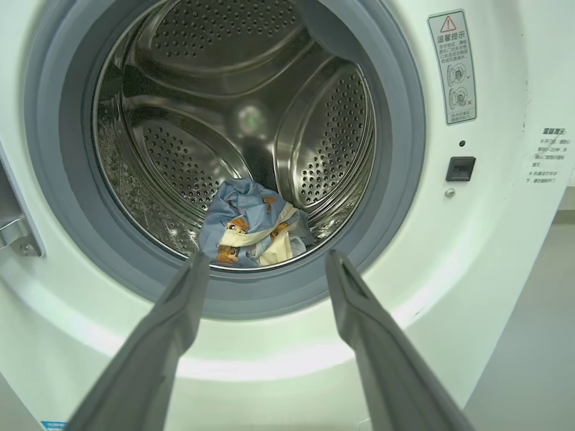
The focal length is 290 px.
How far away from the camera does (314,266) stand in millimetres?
316

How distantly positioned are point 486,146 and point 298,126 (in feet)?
1.178

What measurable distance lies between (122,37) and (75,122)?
0.085 m

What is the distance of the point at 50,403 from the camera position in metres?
0.326

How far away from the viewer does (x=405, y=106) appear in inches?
8.80

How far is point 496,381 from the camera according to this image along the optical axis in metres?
0.537

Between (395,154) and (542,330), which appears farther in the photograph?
(542,330)

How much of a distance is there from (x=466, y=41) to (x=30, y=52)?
0.309 metres

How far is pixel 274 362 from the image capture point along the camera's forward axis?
0.334 m

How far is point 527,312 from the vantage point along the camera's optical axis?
684 millimetres

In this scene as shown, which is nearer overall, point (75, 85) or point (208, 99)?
point (75, 85)

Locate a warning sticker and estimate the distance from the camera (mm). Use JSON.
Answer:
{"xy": [453, 66], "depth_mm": 213}

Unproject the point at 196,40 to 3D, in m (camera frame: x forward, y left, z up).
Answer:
(0.487, 0.156, 0.304)

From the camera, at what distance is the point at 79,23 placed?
0.180m

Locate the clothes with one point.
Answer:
(253, 224)

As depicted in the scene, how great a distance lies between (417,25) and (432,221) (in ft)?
0.531

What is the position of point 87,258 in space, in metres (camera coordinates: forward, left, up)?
(0.264, 0.187, -0.041)

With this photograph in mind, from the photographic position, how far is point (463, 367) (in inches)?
13.51

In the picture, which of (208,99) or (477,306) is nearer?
(477,306)

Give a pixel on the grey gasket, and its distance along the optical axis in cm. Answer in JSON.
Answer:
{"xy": [66, 197], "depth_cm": 23.6}
